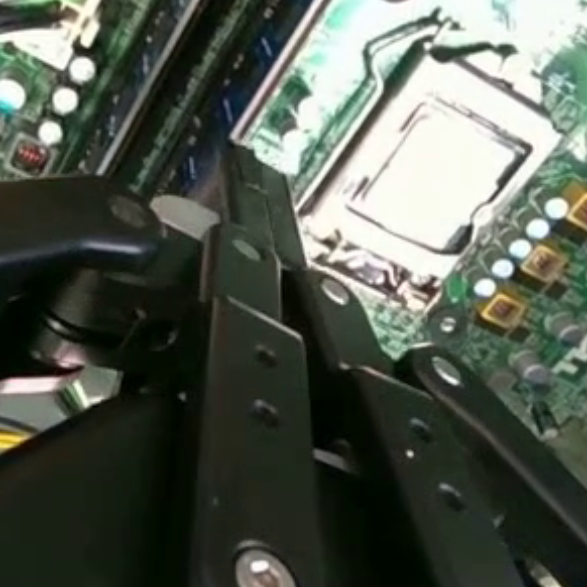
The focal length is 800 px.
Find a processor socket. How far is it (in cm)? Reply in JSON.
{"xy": [452, 142], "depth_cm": 20.4}
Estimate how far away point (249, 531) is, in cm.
6.9
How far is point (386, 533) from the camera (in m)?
0.085
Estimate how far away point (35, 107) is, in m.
0.196
